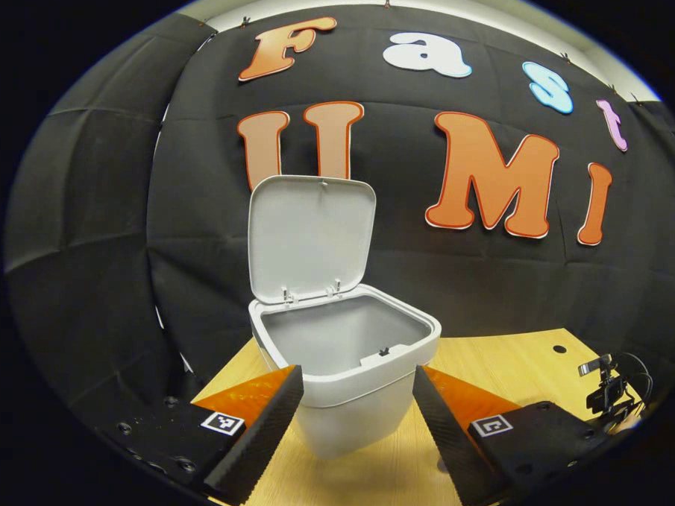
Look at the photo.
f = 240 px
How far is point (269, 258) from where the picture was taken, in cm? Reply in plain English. 32.3 centimetres from the camera.
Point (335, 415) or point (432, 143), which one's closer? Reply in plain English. Point (335, 415).
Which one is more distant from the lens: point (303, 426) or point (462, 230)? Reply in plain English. Point (462, 230).
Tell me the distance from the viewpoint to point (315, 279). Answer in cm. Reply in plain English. Somewhere near 38.3 centimetres.
